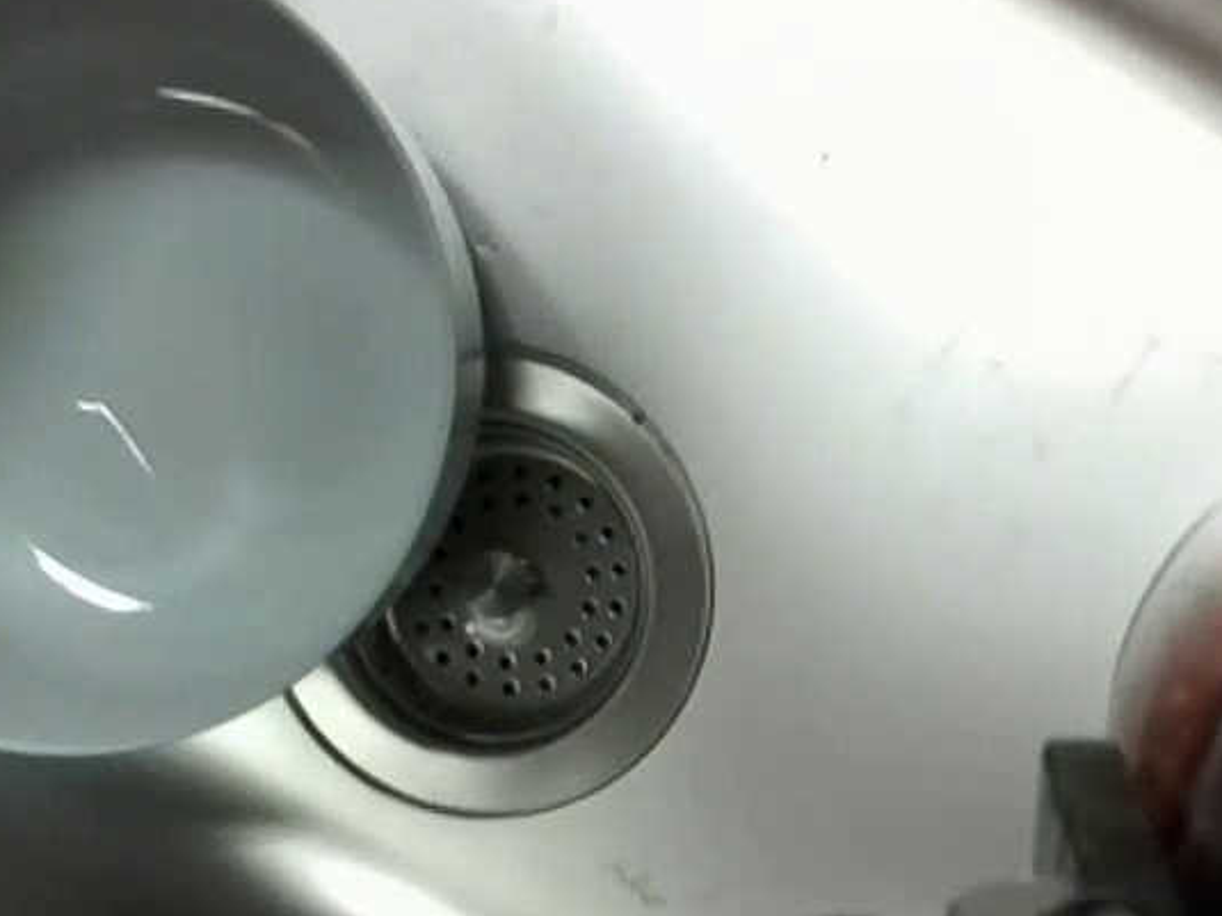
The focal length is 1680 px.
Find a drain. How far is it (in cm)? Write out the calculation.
Location: (503, 690)
Edge pixels: (424, 802), (652, 430)
Apparent size = √((652 − 424)² + (802 − 430)²) = 436 px
Physical size ≈ 10.9 cm
Depth = focal length × physical size / apparent size = 1680 × 10.9 / 436 = 42.0 cm
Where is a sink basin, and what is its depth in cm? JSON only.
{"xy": [1022, 188], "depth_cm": 38.5}
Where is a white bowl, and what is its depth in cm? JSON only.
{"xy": [67, 291], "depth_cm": 41.1}
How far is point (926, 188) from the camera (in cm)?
38.8
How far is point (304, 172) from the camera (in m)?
0.40
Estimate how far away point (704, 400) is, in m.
0.40
